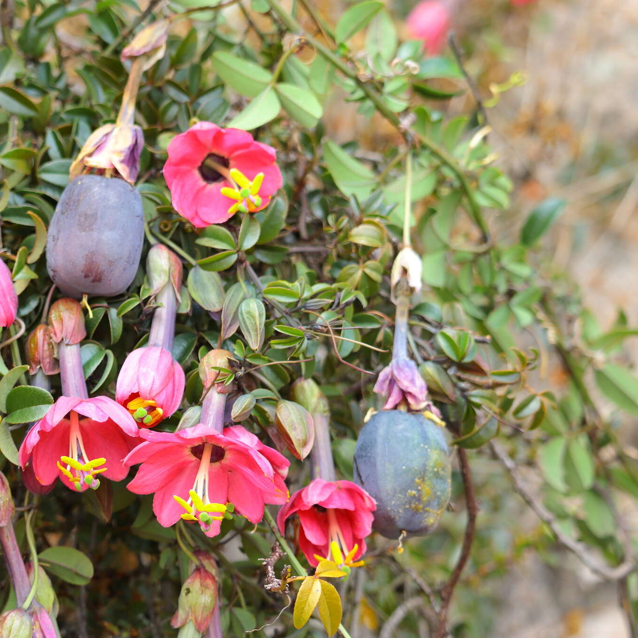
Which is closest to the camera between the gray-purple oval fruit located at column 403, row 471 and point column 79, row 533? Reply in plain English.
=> Going with the gray-purple oval fruit located at column 403, row 471.
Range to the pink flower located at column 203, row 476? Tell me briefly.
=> Roughly 322 mm from the viewpoint.
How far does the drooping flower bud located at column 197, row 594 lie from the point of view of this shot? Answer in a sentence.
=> I'd say 339 mm.
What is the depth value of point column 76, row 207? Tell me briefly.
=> Somewhere near 340 mm.
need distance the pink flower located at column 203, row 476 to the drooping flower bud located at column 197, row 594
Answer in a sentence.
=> It comes to 49 mm.
